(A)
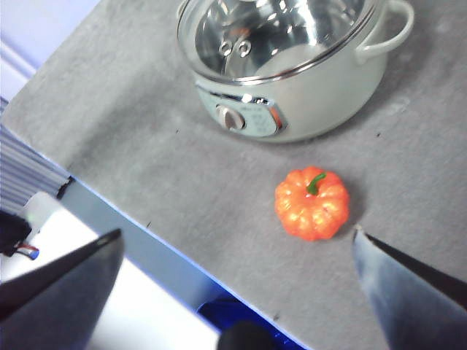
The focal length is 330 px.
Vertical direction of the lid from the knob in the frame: up
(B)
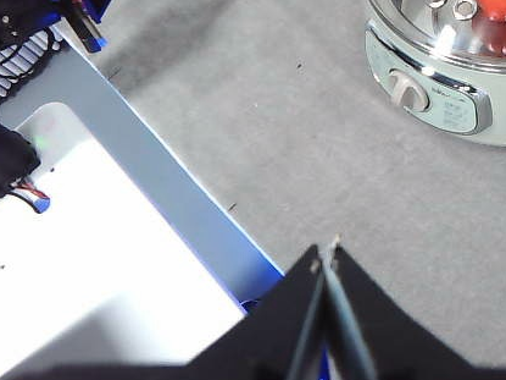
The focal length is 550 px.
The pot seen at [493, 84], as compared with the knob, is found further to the right in the image.
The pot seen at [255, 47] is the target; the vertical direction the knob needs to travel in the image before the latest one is up.
